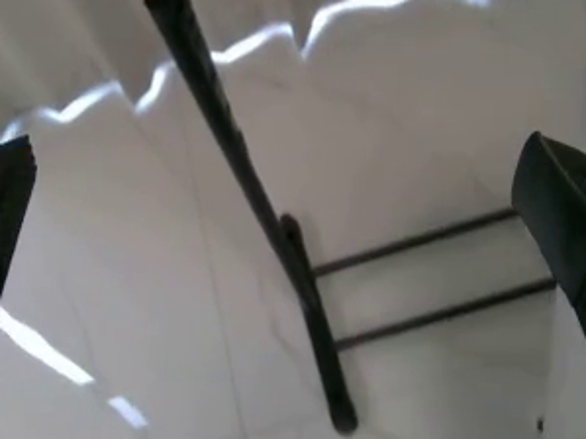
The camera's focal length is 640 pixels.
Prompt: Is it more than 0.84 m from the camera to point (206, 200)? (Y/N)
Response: Y

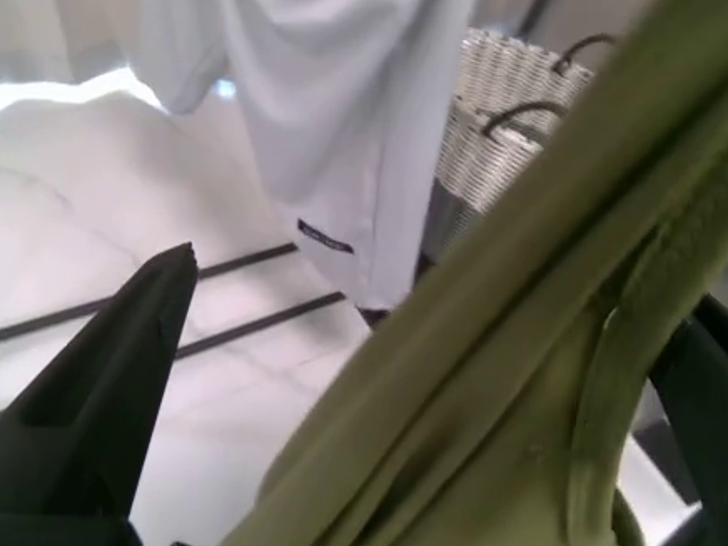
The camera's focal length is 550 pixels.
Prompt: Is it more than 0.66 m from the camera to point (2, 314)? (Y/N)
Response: Y

